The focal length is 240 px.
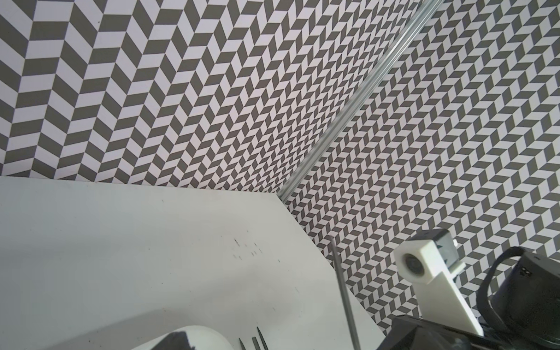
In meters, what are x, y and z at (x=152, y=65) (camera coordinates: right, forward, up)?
(-0.185, 0.373, 0.146)

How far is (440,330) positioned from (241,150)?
535 mm

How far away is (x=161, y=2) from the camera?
0.331m

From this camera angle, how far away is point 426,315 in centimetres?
20.6

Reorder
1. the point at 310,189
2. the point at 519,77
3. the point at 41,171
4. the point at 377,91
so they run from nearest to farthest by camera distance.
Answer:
the point at 41,171
the point at 519,77
the point at 377,91
the point at 310,189

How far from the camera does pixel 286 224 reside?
767 mm

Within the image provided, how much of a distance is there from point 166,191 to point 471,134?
755 millimetres

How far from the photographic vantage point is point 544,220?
51.2 cm

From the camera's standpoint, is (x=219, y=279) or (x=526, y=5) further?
(x=526, y=5)

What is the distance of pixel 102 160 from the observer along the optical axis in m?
0.412

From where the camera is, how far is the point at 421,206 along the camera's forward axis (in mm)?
662

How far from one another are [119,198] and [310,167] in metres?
0.588

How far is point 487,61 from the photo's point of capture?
59.8 cm

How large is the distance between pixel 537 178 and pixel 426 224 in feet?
0.821

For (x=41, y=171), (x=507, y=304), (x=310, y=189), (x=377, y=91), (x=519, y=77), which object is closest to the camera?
(x=507, y=304)

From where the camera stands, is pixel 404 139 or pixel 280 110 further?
pixel 404 139

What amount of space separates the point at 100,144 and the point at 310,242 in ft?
1.964

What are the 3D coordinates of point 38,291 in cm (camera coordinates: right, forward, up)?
(-26.7, 26.2, -12.2)

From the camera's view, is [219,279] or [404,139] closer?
[219,279]

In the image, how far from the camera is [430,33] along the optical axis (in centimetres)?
67.5

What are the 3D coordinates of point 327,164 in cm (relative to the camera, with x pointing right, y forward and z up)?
(17.0, 83.0, 2.9)

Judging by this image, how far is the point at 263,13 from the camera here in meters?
0.425

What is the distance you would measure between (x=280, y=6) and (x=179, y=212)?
407mm
